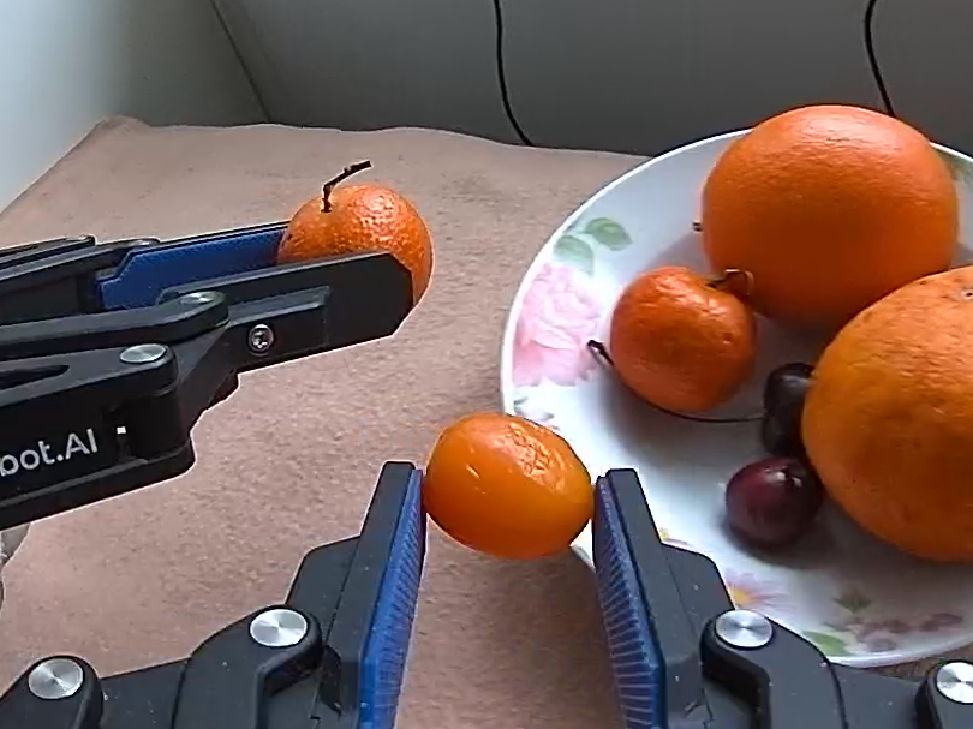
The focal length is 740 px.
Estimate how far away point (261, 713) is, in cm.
6.4
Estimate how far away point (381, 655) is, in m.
0.077
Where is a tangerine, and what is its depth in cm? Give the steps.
Position in the image: (505, 483)
Endpoints: (487, 554), (532, 421)
Size in pixels = √((532 - 487)² + (554 - 421)²) = 140 px
Real size ≈ 2.3 cm
Distance = focal length · real size / size in pixels = 740 · 2.3 / 140 = 12.2 cm
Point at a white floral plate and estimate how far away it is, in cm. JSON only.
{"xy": [865, 602], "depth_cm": 13.6}
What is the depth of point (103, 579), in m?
0.211
